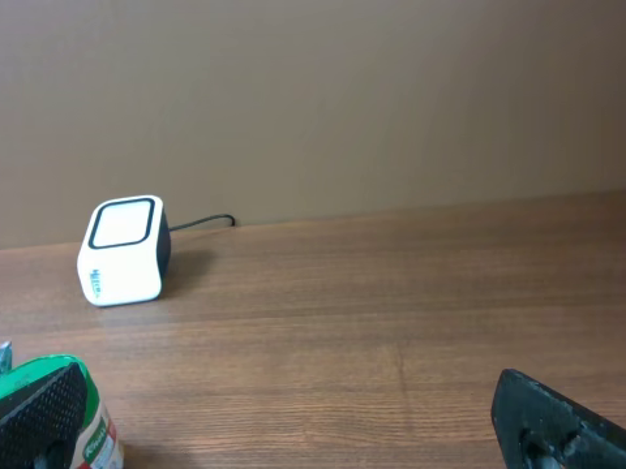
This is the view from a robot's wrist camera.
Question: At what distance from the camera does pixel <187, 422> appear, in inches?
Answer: 12.6 in

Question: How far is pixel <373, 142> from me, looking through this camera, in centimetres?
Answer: 59.7 cm

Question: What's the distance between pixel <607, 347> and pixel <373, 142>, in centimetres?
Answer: 36.1 cm

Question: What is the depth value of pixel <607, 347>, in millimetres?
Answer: 362 mm

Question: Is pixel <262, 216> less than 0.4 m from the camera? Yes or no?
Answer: no

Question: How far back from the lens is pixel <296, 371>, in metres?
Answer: 0.360 m

